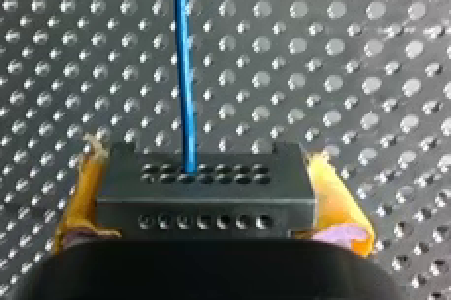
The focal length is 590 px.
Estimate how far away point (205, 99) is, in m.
0.347
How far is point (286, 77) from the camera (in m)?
0.331
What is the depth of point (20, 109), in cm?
38.5
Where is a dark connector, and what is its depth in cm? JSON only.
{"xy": [203, 204], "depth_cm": 11.6}
